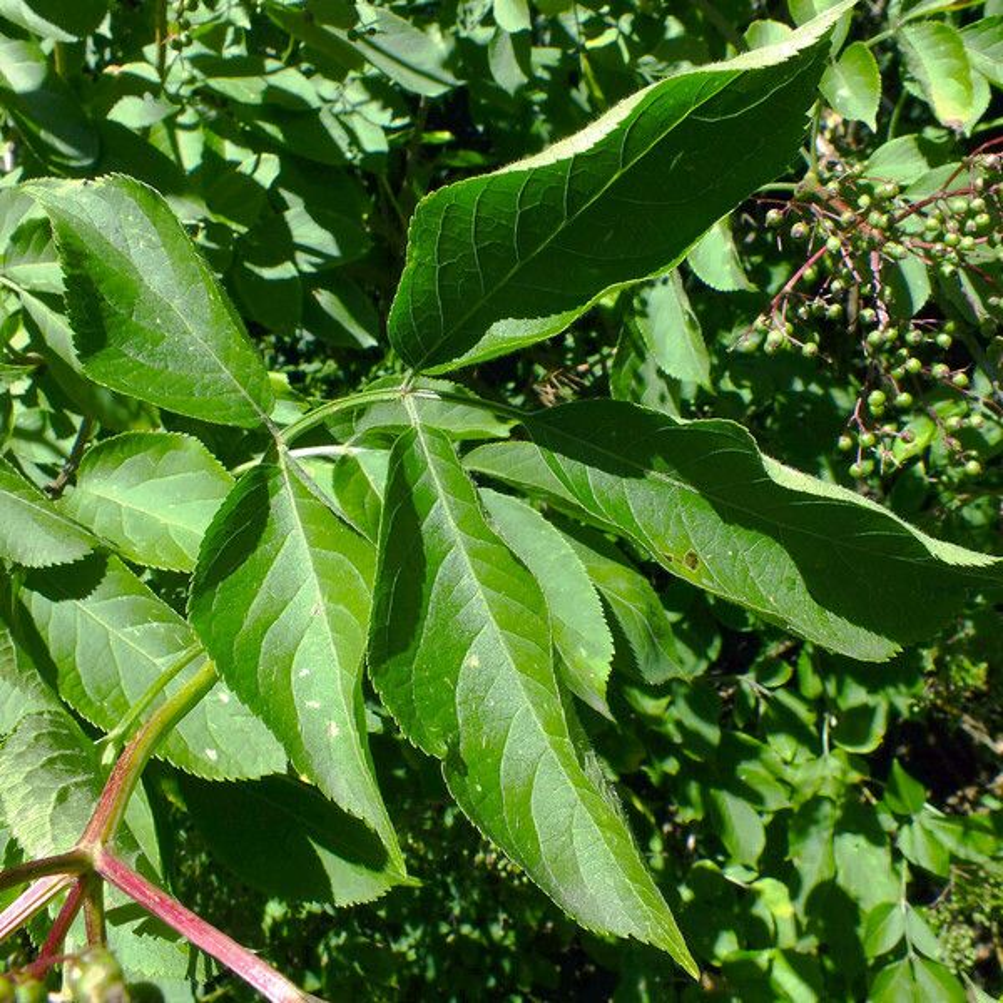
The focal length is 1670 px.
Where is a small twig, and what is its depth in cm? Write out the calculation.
Location: (72, 460)
Edges: (52, 497), (92, 418)
Size in the image = √((92 − 52)² + (497 − 418)²) = 89 px
Real size ≈ 2.4 cm
Distance = focal length × real size ÷ size in the image = 1670 × 2.4 ÷ 89 = 45.0 cm
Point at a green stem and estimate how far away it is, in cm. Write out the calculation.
Location: (392, 397)
Edges: (281, 433), (525, 412)
Size in the image = √((525 − 281)² + (433 − 412)²) = 245 px
Real size ≈ 5.1 cm
Distance = focal length × real size ÷ size in the image = 1670 × 5.1 ÷ 245 = 34.8 cm
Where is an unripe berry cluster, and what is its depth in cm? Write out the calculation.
Location: (891, 301)
Edges: (875, 178), (911, 452)
Size in the image = √((911 − 875)² + (452 − 178)²) = 276 px
Real size ≈ 8.1 cm
Distance = focal length × real size ÷ size in the image = 1670 × 8.1 ÷ 276 = 49.0 cm
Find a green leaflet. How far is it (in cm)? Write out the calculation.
Location: (495, 697)
Edges: (395, 447), (686, 968)
Size in the image = √((686 − 395)² + (968 − 447)²) = 597 px
Real size ≈ 11.1 cm
Distance = focal length × real size ÷ size in the image = 1670 × 11.1 ÷ 597 = 31.1 cm
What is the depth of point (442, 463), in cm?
32.6
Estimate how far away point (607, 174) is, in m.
0.305
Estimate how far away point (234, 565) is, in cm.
32.1
